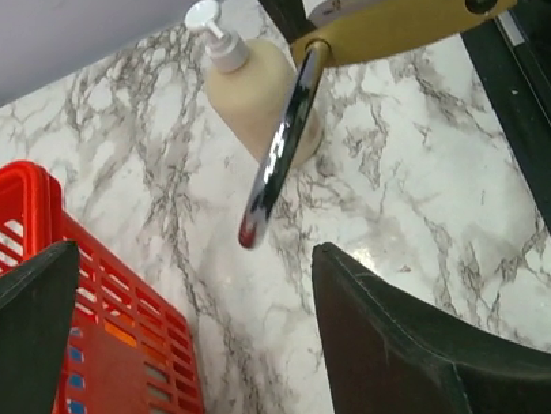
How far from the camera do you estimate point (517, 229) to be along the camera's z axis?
43.4 centimetres

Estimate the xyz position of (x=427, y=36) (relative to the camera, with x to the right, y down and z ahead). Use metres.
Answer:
(0.046, -0.052, 0.165)

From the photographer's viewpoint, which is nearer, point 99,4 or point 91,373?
point 91,373

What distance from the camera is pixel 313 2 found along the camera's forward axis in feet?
2.053

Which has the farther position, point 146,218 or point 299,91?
point 146,218

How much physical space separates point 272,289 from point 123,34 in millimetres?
490

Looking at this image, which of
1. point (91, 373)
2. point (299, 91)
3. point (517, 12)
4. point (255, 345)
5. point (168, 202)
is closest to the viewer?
point (299, 91)

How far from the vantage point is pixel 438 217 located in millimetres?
461

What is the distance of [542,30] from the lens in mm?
472

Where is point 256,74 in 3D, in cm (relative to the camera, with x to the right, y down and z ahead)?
(-1.6, -10.9, 43.8)

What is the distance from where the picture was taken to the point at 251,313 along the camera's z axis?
48.6 cm

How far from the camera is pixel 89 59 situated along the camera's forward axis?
2.629 ft

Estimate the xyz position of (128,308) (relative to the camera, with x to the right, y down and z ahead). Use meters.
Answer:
(-0.107, 0.074, 0.381)

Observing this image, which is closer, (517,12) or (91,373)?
(91,373)

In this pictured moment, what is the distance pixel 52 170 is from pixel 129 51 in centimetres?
19.9

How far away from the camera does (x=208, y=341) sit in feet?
1.605

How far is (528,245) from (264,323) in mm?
220

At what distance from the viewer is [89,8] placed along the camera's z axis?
2.375 ft

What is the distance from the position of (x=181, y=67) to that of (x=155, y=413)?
43.7cm

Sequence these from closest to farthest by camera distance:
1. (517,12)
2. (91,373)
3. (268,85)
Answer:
(91,373) → (268,85) → (517,12)

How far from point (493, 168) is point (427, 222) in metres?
0.070

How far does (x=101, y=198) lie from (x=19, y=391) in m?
0.543

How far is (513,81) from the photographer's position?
0.494 m
